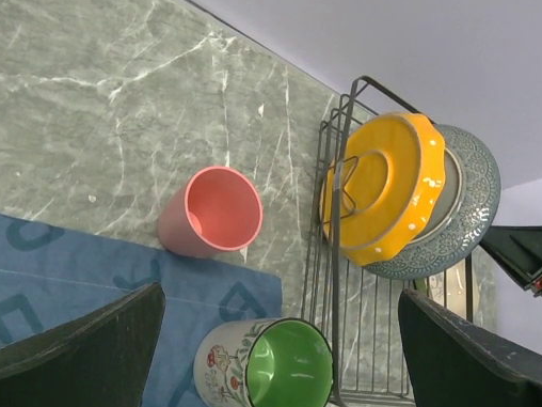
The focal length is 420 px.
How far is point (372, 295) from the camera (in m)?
0.633
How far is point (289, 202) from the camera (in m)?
0.563
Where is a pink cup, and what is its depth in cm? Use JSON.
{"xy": [210, 217], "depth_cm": 44.7}
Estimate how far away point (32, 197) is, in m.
0.376
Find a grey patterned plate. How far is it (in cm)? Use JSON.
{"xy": [464, 212], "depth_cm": 45.1}
